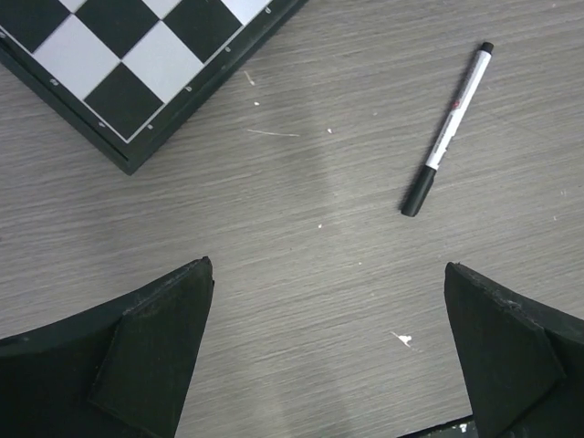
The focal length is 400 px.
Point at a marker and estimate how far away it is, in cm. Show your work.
Position in the image: (423, 182)
Endpoints: (407, 216), (490, 43)
Apparent size = sqrt((490 - 407)^2 + (216 - 43)^2) = 192 px
Physical size ≈ 14.1 cm
Distance from the camera = focal length * physical size / apparent size = 400 * 14.1 / 192 = 29.4 cm
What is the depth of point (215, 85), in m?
0.26
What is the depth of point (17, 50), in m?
0.23
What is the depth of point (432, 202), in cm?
31.8
